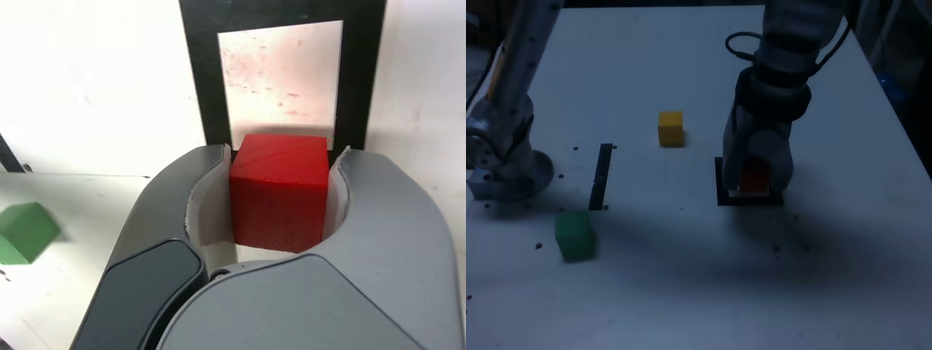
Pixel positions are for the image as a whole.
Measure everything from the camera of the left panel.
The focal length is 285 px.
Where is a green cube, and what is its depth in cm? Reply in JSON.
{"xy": [26, 231], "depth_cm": 25.0}
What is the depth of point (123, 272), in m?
0.068
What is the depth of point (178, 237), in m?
0.075
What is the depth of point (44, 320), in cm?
42.8
